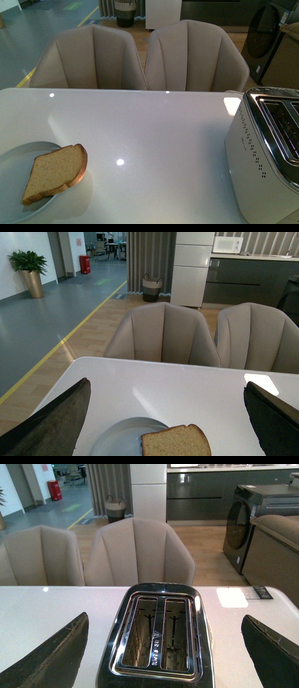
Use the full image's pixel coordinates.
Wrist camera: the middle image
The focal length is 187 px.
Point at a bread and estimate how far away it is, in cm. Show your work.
Position in the image: (175, 442)
Edges: (141, 440), (207, 440)
Size in the image = 207 − 141 = 66 px
Actual size ≈ 14.4 cm
Distance from the camera = focal length × actual size ÷ size in the image = 187 × 14.4 ÷ 66 = 40.8 cm
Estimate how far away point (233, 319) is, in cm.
82.7
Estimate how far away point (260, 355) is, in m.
0.871
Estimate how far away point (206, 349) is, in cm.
76.1
